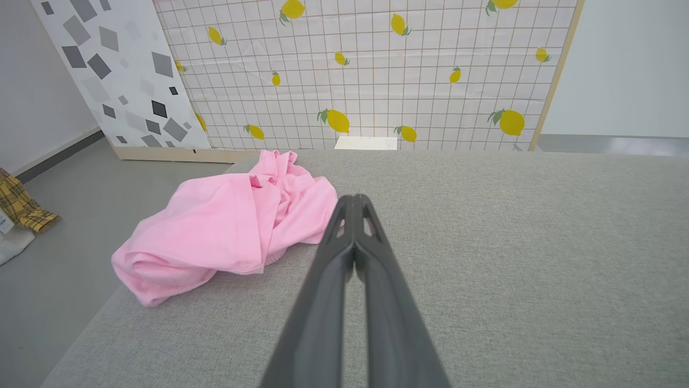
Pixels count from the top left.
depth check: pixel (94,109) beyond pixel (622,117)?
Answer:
yes
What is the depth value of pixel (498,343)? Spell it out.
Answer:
one hundred ninety-three millimetres
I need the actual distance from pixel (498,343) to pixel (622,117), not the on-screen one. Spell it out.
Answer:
one thousand two hundred forty-five millimetres
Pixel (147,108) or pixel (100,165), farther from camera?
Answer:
pixel (100,165)
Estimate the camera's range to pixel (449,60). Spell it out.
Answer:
seven hundred eighty-one millimetres
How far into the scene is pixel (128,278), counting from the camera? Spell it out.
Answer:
two hundred thirty-nine millimetres
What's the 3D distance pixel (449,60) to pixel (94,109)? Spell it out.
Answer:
one thousand four hundred twenty-three millimetres
